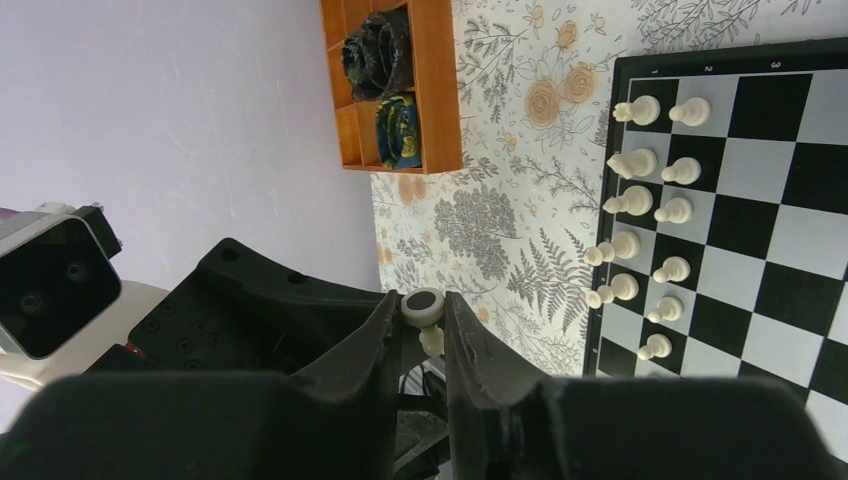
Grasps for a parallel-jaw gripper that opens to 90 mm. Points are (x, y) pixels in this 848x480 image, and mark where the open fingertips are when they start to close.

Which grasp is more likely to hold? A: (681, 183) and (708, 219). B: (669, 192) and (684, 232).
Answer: B

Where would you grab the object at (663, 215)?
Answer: [[668, 192], [688, 229]]

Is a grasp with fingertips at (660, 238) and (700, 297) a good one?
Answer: Yes

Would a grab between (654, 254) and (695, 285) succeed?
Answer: Yes

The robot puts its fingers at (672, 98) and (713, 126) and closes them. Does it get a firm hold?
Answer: Yes

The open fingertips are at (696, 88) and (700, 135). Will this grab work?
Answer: Yes

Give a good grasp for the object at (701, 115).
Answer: [[666, 115], [723, 109]]

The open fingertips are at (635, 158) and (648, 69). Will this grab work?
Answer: No

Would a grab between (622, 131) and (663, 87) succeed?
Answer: Yes

